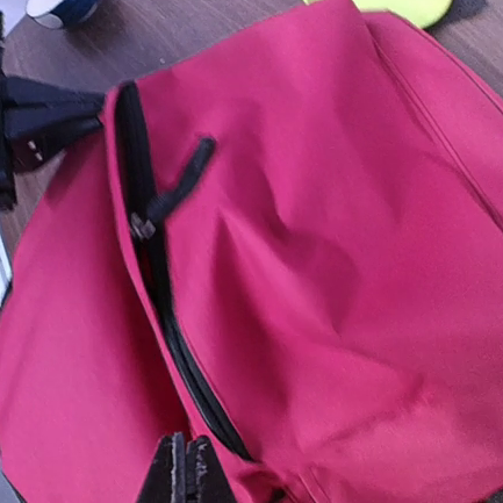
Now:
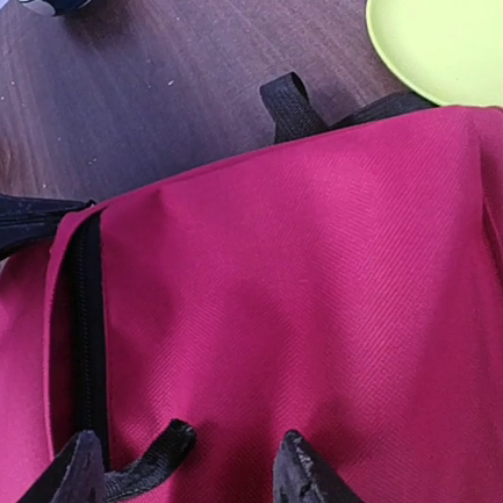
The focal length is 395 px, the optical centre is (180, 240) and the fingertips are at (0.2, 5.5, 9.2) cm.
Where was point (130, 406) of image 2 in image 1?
[167, 167]
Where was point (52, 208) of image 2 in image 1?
[97, 96]
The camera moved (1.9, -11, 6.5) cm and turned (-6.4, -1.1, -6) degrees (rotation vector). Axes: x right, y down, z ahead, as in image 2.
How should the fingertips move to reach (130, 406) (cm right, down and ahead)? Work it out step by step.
Match in image 1: (167, 167)
Lens distortion: significant, but it mostly cancels in the depth
Corrected for the turn = (167, 167) rotated by (6.4, 1.1, 6) degrees = (185, 120)
Parallax in y = 120 − 406 = -286 px
Pixels from centre = 120 − 240 = -120 px
Depth = (focal length × move down − pixels from centre × move ahead) ÷ parallax = (395 × (-11) − (-120) × 6.5) ÷ (-286) = (-4345 − (-780)) ÷ (-286) = -3565 ÷ (-286) = 12.5 cm
Right of the camera ≈ -1.7 cm
Down from the camera ≈ 5.6 cm
Offset = (right, down, depth) − fingertips = (-1.7, 5.6, 12.5) − (0.2, 5.5, 9.2) = (-1.9, 0.1, 3.3) cm
Would closing now pinch that exact spot? no
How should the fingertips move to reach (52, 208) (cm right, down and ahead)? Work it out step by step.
Match in image 1: (97, 96)
Lens distortion: too large to triangulate
Depth by eye ≈ 16.8 cm
Right of the camera ≈ -5.6 cm
Down from the camera ≈ -1.4 cm
Offset = (right, down, depth) − fingertips = (-5.6, -1.4, 16.8) − (0.2, 5.5, 9.2) = (-5.8, -6.9, 7.6) cm
Would closing now pinch that exact spot? no
